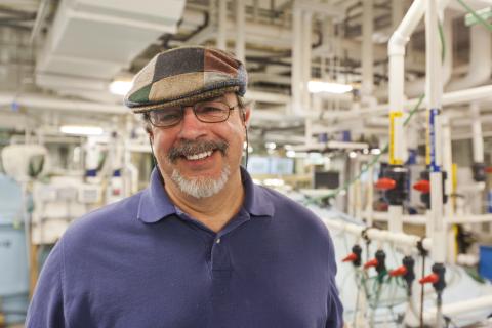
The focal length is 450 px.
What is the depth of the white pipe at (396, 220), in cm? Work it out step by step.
Edge pixels: (395, 205), (395, 232)
True size ~ 12.4 cm
Size in pixels = 232 - 205 = 27 px
Distance from the camera = focal length * true size / size in pixels = 450 * 12.4 / 27 = 206.7 cm
